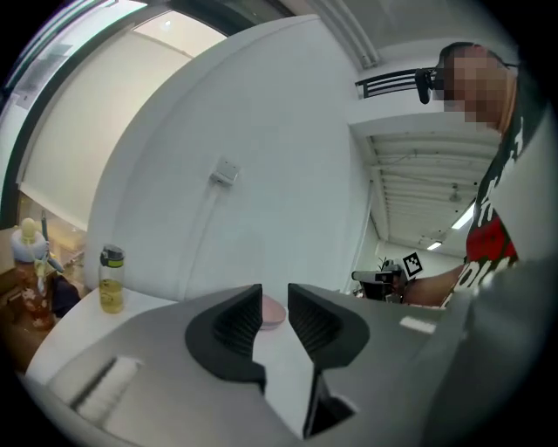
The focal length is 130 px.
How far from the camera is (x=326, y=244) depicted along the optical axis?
3.401ft

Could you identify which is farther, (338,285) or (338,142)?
(338,285)

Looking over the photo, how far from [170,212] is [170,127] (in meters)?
0.284

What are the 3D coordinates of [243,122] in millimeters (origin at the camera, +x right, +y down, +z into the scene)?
(-138, -410, 463)

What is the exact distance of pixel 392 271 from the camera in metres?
0.258

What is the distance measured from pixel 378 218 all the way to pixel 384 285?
3.548 m

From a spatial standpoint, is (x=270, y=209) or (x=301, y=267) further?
(x=301, y=267)

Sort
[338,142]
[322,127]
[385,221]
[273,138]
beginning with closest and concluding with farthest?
[273,138]
[322,127]
[338,142]
[385,221]

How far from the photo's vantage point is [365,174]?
162.1 centimetres

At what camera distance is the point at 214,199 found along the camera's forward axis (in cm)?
45.0

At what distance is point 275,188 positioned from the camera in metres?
0.620

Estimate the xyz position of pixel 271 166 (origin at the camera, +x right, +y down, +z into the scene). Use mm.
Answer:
(-26, -258, 588)

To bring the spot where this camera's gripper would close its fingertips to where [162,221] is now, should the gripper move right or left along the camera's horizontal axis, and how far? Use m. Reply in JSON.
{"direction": "left", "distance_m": 0.374}

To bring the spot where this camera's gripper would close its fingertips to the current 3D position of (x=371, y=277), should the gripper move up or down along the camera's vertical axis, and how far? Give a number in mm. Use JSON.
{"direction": "down", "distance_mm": 88}

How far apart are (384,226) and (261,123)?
4.353 metres

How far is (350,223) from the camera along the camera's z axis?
1377 millimetres

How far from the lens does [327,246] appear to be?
105.5cm

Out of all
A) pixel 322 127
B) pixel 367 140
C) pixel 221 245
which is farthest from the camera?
pixel 367 140

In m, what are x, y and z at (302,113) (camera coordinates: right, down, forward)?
(0.152, -0.654, 0.663)

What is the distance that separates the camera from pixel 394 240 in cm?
428.8

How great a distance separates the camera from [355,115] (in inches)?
41.73

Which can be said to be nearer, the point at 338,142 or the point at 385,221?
the point at 338,142

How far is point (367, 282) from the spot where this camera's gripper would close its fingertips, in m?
0.305

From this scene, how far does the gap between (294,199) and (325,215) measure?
1.221 ft

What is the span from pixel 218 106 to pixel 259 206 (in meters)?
0.448

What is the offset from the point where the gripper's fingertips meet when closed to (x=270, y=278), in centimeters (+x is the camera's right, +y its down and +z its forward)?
(-4.2, 25.8, 56.8)

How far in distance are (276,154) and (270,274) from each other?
612 millimetres
